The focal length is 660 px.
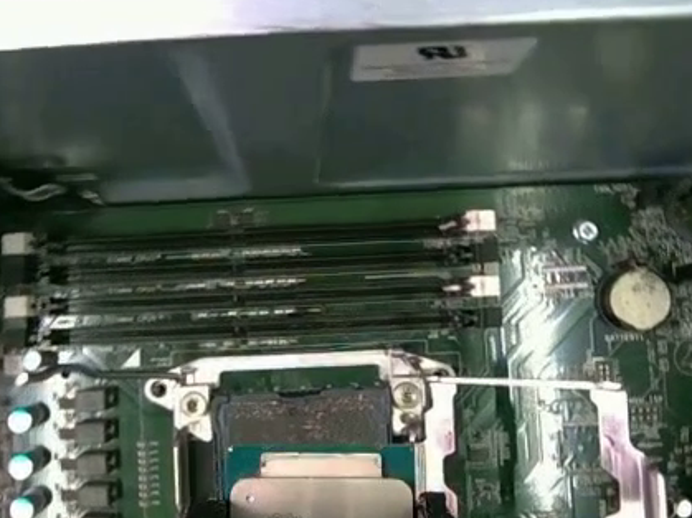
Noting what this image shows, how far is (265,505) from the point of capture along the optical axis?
0.489 feet

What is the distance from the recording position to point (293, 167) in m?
0.19

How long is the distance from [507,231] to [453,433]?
0.231 ft

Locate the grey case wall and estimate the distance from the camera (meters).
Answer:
(255,114), 0.138 meters

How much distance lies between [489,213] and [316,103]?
0.311 feet

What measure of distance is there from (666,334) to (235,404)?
0.482 feet

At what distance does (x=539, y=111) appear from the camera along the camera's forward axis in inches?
6.03

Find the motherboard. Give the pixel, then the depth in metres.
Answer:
(550,363), 0.226 metres

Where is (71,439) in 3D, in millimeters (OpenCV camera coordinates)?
(-92, 61, 211)

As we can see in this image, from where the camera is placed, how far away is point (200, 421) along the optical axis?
0.21m

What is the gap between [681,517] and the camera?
21.7cm

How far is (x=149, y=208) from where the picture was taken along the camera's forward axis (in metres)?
0.22

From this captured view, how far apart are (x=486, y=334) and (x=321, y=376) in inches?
2.26

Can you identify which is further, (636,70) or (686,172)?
(686,172)

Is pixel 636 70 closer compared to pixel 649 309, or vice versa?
pixel 636 70

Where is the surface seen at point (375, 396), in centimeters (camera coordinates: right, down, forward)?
(0.9, 4.5, 21.6)

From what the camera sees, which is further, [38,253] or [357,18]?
[38,253]

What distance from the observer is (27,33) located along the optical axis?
0.07 metres

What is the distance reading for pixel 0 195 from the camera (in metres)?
0.20
